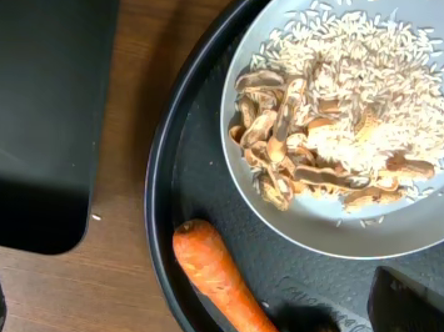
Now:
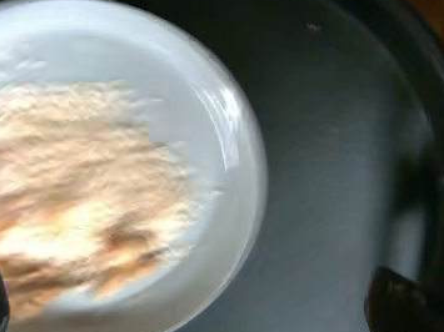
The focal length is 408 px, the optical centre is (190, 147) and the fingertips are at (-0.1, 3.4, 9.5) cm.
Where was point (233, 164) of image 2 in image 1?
out of view
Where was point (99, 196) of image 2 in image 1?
[395, 122]
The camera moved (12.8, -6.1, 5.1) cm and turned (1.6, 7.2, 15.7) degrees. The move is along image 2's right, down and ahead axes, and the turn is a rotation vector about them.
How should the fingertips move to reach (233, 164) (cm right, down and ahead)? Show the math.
Same point in image 1: out of view, so can't triangulate
Depth: about 22.2 cm
Right of the camera = (x - centre x) * depth / focal length = (233 - 190) * 22.2 / 408 = 2.3 cm
Down from the camera = (y - centre y) * depth / focal length = (164 - 147) * 22.2 / 408 = 0.9 cm
From the fingertips = (right, down, depth) - fingertips = (2.3, 0.9, 22.2) - (-0.1, 3.4, 9.5) = (2.4, -2.5, 12.7) cm
Between the fingers? no
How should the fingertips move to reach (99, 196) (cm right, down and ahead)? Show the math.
Same point in image 1: (395, 122)
Lens distortion: small
Corrected for the turn = (395, 122) rotated by (-1.6, -7.2, -15.7) degrees = (323, 89)
Disparity in x = 323 - 99 = 224 px
Pixels from centre = 323 - 190 = 133 px
Depth = (focal length * move right - pixels from centre * move ahead) / disparity = (408 * 12.8 - 133 * 5.1) / 224 = (5222.4 - 678.3) / 224 = 4544.1 / 224 = 20.3 cm
Right of the camera = (x - centre x) * depth / focal length = (99 - 190) * 20.3 / 408 = -4.5 cm
Down from the camera = (y - centre y) * depth / focal length = (196 - 147) * 20.3 / 408 = 2.4 cm
From the fingertips = (right, down, depth) - fingertips = (-4.5, 2.4, 20.3) - (-0.1, 3.4, 9.5) = (-4.4, -1.0, 10.8) cm
Between the fingers? no
